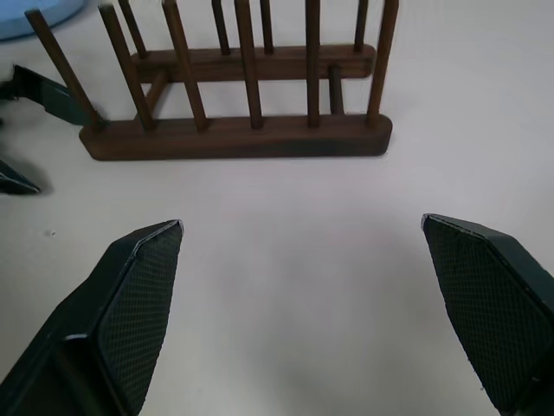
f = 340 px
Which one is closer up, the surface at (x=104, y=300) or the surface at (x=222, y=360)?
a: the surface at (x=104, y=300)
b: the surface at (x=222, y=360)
a
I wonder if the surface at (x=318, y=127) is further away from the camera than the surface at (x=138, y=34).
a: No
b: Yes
a
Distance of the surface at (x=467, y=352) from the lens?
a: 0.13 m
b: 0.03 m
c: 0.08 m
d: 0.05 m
c
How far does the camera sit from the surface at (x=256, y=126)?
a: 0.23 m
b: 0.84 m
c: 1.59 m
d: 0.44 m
a
